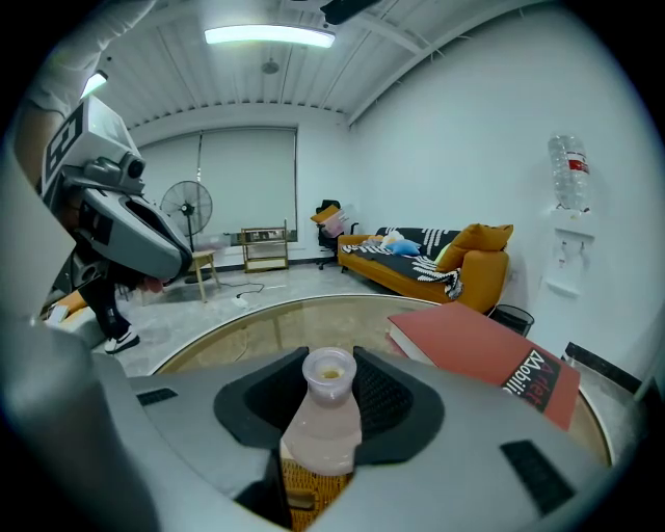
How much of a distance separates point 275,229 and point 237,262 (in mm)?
867

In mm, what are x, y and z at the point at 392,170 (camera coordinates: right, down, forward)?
(804, -1305, 1904)

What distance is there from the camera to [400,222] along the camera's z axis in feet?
6.30

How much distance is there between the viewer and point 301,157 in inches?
95.75

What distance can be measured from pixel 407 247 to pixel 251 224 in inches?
96.98

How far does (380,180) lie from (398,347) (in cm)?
247.6

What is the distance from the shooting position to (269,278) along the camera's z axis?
197.2 centimetres

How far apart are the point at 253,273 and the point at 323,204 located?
5.463ft

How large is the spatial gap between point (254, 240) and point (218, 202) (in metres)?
0.97

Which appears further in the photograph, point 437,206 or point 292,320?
point 437,206

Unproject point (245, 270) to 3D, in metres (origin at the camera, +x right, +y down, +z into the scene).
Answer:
(-1.358, 0.084, 2.224)

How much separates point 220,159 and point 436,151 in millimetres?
3239

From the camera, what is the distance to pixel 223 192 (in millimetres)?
2232

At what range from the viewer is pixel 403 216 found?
185.9 centimetres

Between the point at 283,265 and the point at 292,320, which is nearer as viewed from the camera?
the point at 292,320

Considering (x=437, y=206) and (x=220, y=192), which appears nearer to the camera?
(x=437, y=206)

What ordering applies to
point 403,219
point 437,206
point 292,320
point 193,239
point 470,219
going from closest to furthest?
point 292,320 → point 470,219 → point 437,206 → point 403,219 → point 193,239

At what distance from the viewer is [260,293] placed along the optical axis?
151.4cm

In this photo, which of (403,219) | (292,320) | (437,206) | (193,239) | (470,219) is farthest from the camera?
(193,239)

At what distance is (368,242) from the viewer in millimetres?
1971

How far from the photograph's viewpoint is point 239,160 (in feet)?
7.25

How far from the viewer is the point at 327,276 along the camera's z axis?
6.781 ft

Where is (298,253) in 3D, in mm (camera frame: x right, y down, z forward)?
(-633, -219, 2761)
